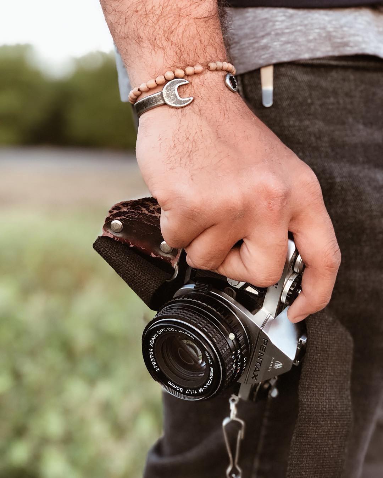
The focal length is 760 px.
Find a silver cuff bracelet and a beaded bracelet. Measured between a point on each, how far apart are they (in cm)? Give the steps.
Silver cuff bracelet: at (174, 96), depth ≈ 43.2 cm
Beaded bracelet: at (178, 74), depth ≈ 43.5 cm
Difference in the image plane ≈ 1.3 cm
Depth difference = 43.5 - 43.2 = 0.3 cm
Total distance = sqrt(difference in the image plane^2 + depth difference^2) = sqrt(1.3^2 + 0.3^2) = 1.3 cm
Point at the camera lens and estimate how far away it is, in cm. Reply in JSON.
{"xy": [195, 347], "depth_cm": 48.9}
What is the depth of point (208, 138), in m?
0.42
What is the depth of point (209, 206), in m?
0.41
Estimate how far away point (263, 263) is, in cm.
42.7
